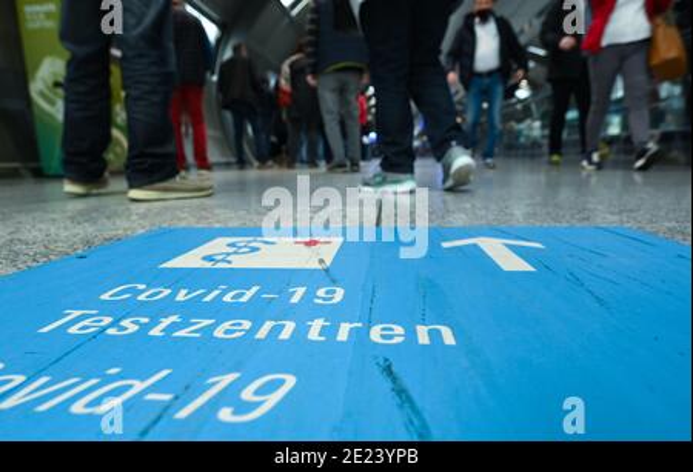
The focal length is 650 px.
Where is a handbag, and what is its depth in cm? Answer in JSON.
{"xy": [667, 51], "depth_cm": 439.4}
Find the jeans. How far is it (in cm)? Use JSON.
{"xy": [632, 89], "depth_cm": 478.3}
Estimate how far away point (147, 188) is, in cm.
370.9
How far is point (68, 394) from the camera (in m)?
1.89
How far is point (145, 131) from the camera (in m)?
3.63
